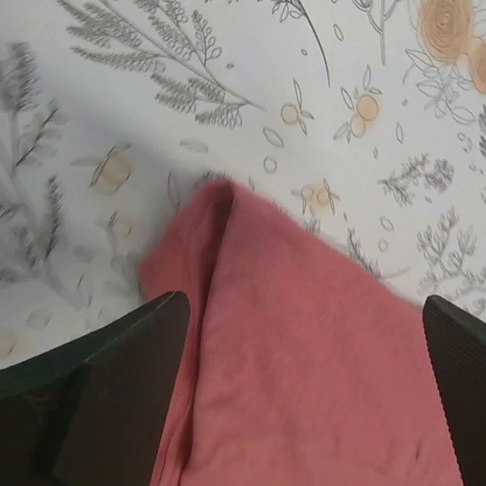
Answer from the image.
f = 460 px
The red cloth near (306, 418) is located 11.0cm from the end effector's fingertips.
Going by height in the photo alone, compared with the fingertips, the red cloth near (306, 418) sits lower.
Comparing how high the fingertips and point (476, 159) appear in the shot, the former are lower.
